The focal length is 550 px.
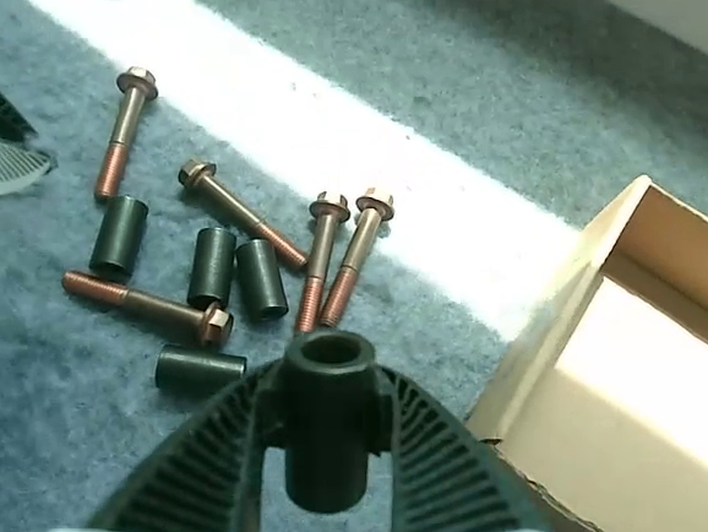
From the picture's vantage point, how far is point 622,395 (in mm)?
259

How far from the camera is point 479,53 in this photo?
354 millimetres

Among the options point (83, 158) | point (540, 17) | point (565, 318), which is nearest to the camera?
point (565, 318)

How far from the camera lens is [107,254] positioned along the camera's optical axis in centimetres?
23.4

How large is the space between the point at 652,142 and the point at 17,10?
37.7 centimetres

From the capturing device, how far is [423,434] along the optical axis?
100 mm

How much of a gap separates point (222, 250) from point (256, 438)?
0.153 metres

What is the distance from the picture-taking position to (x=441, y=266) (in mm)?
277

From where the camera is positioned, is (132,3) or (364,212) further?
(132,3)

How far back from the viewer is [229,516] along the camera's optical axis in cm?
8.2

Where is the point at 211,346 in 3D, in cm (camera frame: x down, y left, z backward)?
(3.4, 6.1, -23.5)

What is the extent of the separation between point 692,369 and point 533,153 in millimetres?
141

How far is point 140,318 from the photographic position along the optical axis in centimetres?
23.8

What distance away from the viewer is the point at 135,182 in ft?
0.885

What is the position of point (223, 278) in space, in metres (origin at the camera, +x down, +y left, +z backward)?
(0.006, 0.057, -0.240)

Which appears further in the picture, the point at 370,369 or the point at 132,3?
the point at 132,3

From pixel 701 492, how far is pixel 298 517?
0.179 metres
